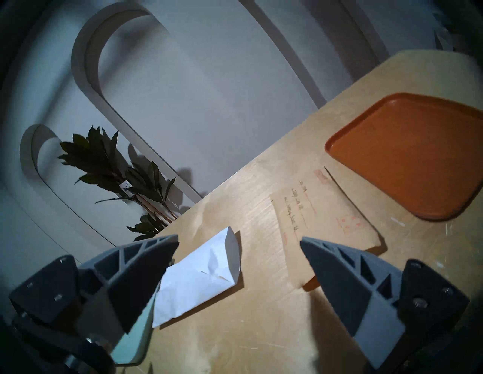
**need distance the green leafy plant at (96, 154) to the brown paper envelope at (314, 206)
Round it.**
Straight line: 1.51 m.

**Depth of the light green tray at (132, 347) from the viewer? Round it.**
0.26 m from the camera.

